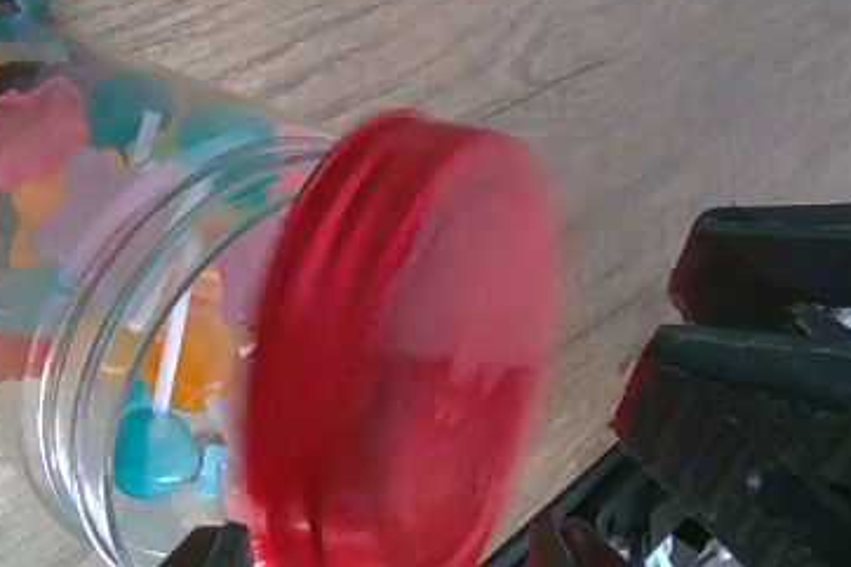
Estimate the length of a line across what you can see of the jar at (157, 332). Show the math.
Real size ≈ 6.1 cm
Edges: (64, 522), (268, 108)
Size in the image = √((268 - 64)² + (522 - 108)²) = 462 px
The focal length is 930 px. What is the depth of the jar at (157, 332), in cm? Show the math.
Depth = focal length × real size / size in the image = 930 × 6.1 / 462 = 12.3 cm
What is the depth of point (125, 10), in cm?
20.7
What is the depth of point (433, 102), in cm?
28.2
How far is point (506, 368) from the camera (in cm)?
11.3
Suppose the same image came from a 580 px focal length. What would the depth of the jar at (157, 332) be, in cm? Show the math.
Depth = focal length × real size / size in the image = 580 × 6.1 / 462 = 7.7 cm
